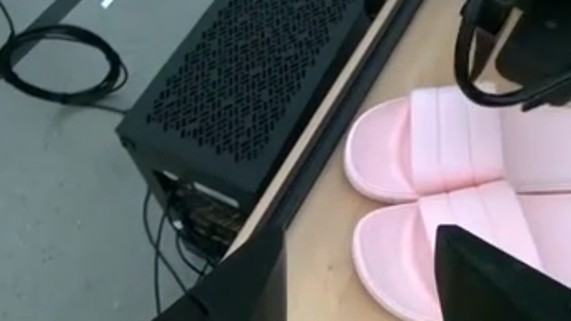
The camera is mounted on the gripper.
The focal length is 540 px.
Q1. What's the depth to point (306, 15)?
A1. The camera is 90.3cm from point (306, 15).

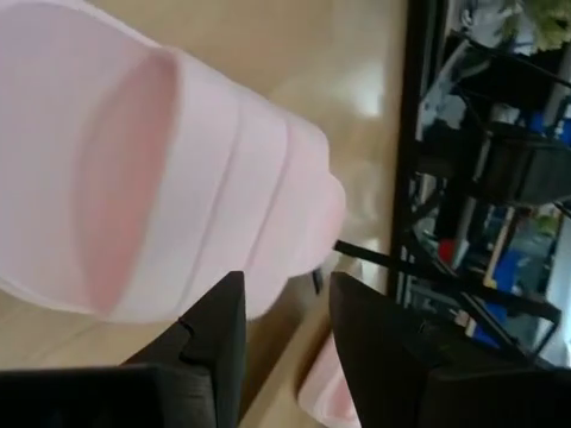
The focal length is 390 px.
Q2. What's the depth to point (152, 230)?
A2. The camera is 10.9cm from point (152, 230).

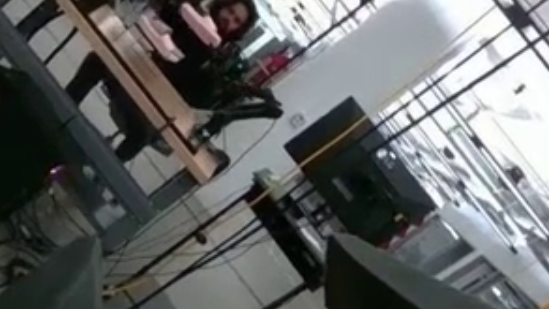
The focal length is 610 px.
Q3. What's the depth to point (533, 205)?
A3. The camera is 455.8cm from point (533, 205).

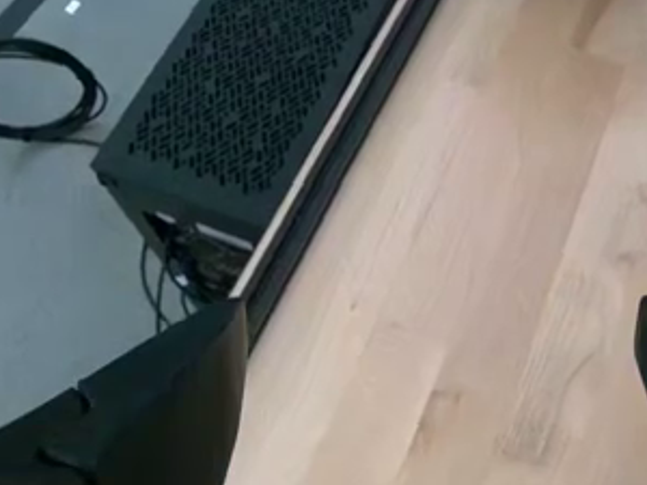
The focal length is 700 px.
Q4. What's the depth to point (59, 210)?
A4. The camera is 145.6cm from point (59, 210).

